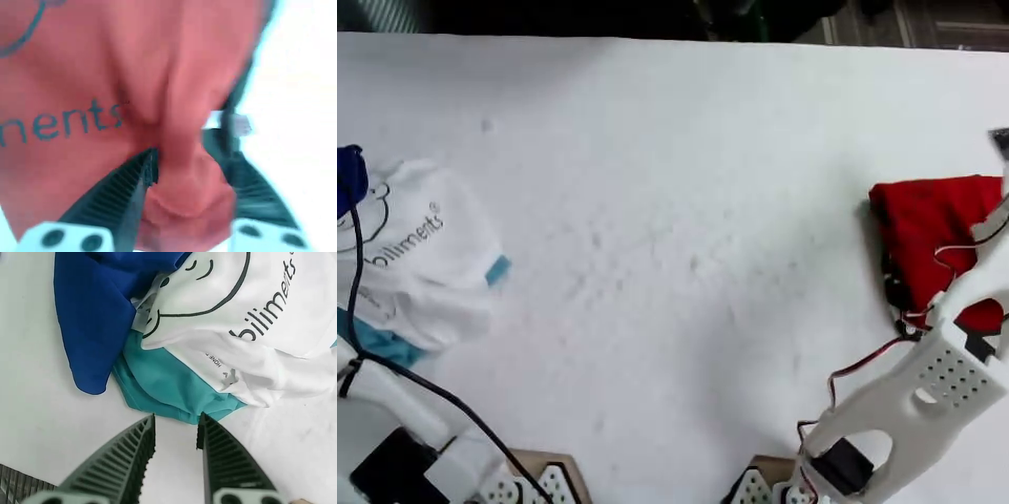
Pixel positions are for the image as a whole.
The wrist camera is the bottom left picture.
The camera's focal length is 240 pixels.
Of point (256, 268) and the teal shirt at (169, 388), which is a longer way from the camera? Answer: the teal shirt at (169, 388)
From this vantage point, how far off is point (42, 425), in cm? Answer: 31.3 centimetres
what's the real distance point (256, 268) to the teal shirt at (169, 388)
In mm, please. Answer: 128 millimetres
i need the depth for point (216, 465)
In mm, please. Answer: 91 millimetres
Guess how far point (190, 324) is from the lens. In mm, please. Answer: 164 millimetres
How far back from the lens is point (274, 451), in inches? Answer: 9.8 inches
